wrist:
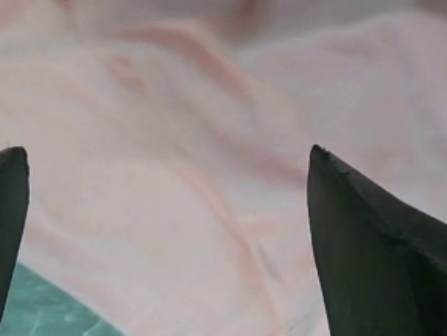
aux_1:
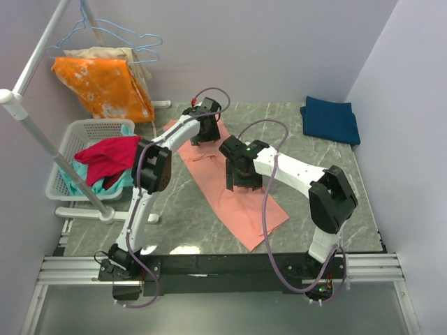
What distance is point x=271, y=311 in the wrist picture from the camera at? 301 millimetres.
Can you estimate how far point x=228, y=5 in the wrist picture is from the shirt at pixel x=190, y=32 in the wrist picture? 16 millimetres.
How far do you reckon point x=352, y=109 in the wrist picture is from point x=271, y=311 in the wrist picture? 118 millimetres.
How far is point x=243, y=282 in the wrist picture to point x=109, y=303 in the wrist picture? 63 millimetres.
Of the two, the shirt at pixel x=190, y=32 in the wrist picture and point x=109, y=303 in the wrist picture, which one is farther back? Point x=109, y=303 in the wrist picture.
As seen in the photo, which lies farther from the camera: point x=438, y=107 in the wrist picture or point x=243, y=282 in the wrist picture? Point x=243, y=282 in the wrist picture.
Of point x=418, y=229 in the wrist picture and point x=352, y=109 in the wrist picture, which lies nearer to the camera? Point x=418, y=229 in the wrist picture.
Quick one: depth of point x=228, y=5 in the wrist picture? 197 millimetres.
